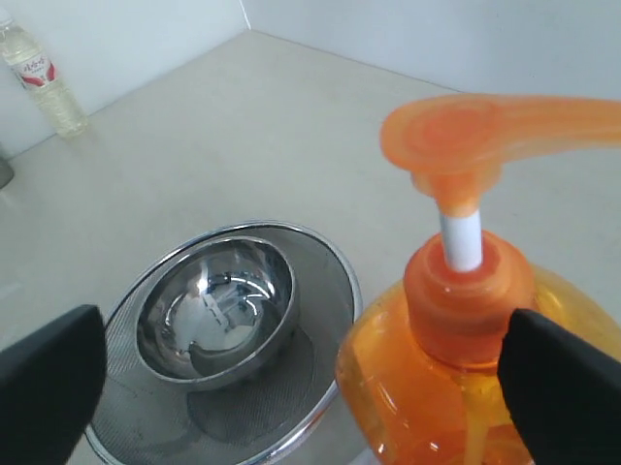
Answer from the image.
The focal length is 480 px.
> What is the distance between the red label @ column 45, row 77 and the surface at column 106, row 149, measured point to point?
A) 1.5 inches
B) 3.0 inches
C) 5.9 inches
C) 5.9 inches
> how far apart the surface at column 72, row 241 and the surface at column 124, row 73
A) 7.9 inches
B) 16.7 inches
B) 16.7 inches
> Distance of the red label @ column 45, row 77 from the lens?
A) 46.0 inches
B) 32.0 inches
B) 32.0 inches
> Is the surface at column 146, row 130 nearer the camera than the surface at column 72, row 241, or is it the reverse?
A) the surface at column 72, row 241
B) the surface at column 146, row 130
A) the surface at column 72, row 241
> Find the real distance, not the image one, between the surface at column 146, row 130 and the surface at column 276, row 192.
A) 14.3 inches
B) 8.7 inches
A) 14.3 inches
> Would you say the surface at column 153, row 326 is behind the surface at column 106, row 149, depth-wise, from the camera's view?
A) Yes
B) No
B) No
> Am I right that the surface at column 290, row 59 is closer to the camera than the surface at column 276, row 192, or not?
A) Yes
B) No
B) No
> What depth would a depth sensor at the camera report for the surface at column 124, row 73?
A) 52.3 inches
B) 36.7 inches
B) 36.7 inches
